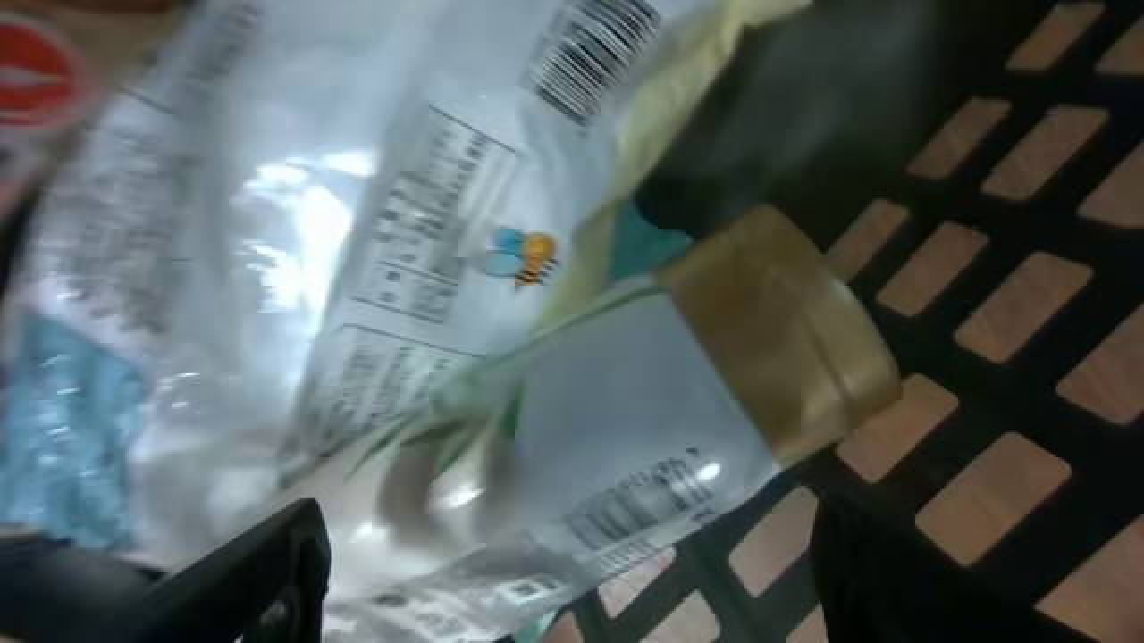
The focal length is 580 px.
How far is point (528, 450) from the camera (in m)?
0.113
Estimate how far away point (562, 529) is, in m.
0.110
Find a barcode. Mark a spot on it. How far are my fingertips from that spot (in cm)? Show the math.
Where the fingertips would meet: at (568, 529), depth ~ 9.5 cm
Barcode: at (662, 492), depth ~ 10.7 cm
Ahead = object depth - fingertip depth = 10.7 - 9.5 = 1.2 cm
Right of the fingertips ~ 1.7 cm
Down from the fingertips ~ -0.3 cm
Total distance = sqrt(ahead**2 + right**2 + down**2) = sqrt(1.2**2 + 1.7**2 + (-0.3)**2) = 2.1 cm
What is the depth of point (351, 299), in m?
0.118
